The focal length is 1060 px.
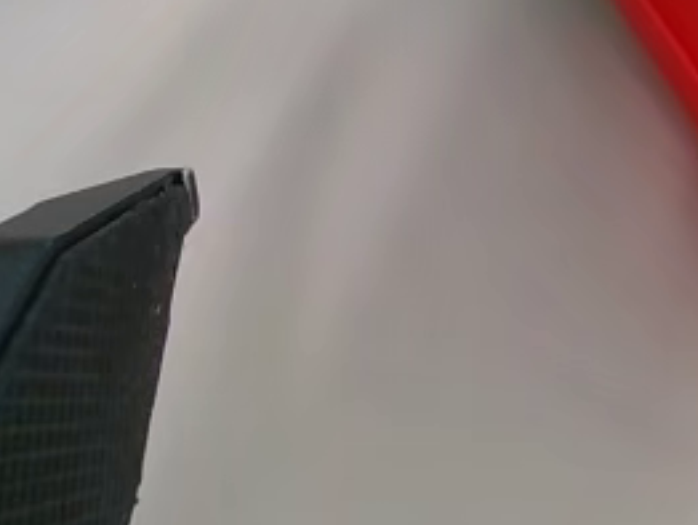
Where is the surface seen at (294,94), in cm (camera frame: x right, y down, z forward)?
(-1.1, -3.5, 22.0)

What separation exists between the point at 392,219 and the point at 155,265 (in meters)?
0.112

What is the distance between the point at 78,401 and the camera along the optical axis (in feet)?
0.261

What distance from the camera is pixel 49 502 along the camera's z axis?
0.246 feet

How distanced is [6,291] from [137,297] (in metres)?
0.019

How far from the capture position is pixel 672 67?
0.630 ft

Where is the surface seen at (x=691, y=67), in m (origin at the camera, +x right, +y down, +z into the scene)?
(0.064, -0.036, 0.187)

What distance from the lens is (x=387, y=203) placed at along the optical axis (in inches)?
8.12

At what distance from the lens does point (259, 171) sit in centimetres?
21.0

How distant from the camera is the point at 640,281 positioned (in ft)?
0.645

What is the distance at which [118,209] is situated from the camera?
8.9 cm

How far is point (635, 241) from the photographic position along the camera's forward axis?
20.1 centimetres

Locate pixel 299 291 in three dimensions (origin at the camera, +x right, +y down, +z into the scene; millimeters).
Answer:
(-8, 5, 197)

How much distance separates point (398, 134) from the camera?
215 millimetres

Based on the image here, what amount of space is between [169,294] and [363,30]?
0.462ft

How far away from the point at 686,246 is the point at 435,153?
53 mm
